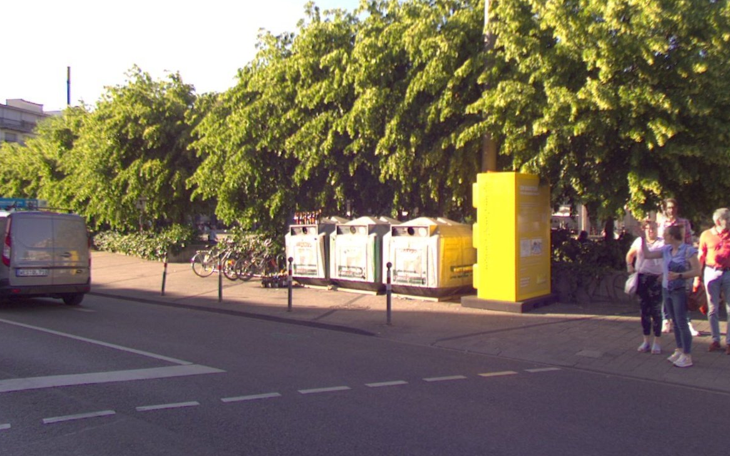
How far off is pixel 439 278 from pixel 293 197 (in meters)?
6.10

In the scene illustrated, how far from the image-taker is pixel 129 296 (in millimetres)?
14149

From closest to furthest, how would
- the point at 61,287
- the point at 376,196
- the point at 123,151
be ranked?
the point at 61,287, the point at 376,196, the point at 123,151

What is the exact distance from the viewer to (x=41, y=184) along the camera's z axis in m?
42.7

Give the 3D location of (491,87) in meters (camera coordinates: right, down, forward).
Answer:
(2.58, -2.79, 12.71)

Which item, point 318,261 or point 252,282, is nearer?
point 318,261

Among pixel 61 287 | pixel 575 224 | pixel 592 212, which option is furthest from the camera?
pixel 575 224

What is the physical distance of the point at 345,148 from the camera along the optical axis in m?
15.1

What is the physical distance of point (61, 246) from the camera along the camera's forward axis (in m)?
11.0

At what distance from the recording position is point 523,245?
441 inches

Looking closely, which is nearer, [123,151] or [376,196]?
[376,196]

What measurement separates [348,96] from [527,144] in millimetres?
4936

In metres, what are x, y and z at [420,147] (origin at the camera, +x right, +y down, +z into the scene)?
(1.18, -1.68, 13.30)

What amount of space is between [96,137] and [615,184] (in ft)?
74.2

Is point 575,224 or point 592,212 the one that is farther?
point 575,224

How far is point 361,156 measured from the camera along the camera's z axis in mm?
14622

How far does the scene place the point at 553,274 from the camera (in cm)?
1226

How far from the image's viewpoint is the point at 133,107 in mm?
25947

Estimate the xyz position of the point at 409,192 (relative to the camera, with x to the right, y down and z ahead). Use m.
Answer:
(1.02, -0.78, 14.44)

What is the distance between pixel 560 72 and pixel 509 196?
8.43 ft

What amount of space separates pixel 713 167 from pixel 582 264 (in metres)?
2.99

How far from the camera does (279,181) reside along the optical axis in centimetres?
1745

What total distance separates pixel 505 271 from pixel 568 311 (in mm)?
1673
